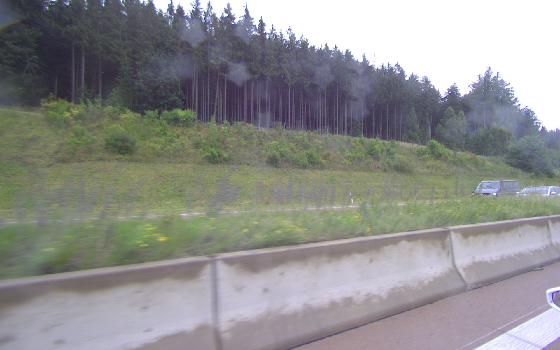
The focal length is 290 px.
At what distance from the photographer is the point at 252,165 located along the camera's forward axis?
3470 centimetres

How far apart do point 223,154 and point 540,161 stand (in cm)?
8604

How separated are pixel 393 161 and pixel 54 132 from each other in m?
45.7

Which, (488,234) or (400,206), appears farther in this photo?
(400,206)

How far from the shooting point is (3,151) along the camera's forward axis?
24.0 meters

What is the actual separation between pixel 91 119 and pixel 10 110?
7744 mm

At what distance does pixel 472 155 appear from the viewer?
73761 millimetres

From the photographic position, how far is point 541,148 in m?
76.1

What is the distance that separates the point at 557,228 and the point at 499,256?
110 inches

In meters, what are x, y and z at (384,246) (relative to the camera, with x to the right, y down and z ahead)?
(1.25, 0.81, 3.49)

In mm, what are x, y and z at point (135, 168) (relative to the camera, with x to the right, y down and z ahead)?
(-13746, -808, 26942)

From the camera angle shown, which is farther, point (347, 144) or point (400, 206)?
point (347, 144)

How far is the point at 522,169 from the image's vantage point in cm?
7569

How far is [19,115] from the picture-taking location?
31382mm

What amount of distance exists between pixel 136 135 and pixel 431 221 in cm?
3434

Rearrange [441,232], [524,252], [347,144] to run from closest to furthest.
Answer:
[441,232]
[524,252]
[347,144]

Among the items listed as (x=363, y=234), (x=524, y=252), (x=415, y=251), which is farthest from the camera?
(x=524, y=252)

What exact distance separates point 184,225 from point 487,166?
80.7 m

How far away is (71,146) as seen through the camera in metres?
27.5

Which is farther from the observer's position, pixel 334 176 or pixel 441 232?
pixel 334 176

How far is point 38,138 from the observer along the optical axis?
2766 centimetres

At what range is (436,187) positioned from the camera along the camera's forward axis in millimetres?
44903

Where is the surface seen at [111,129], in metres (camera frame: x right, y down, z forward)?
(-19.53, -5.28, 32.93)
